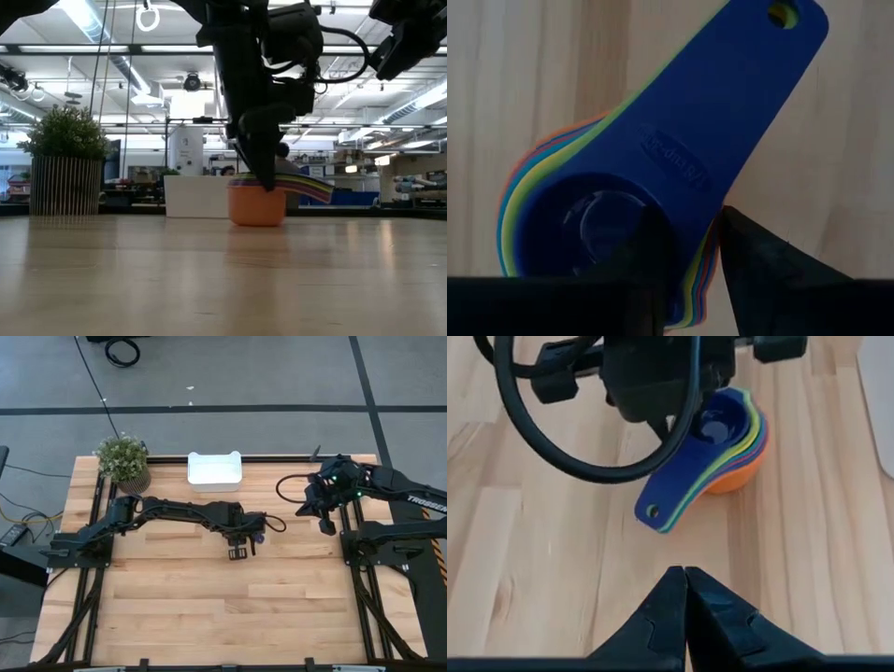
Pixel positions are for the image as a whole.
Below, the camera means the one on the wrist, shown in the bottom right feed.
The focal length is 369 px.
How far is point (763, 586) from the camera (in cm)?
31.5
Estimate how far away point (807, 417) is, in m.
0.382
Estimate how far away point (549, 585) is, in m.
0.326
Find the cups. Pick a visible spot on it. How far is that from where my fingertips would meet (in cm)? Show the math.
Where the fingertips would meet: pixel (689, 580), depth: about 10.9 cm
Cups: pixel (729, 438), depth: about 29.7 cm
Ahead = object depth - fingertip depth = 29.7 - 10.9 = 18.8 cm
Right of the fingertips: about 5.2 cm
Down from the fingertips: about -8.3 cm
Total distance = sqrt(ahead^2 + right^2 + down^2) = sqrt(18.8^2 + 5.2^2 + (-8.3)^2) = 21.2 cm
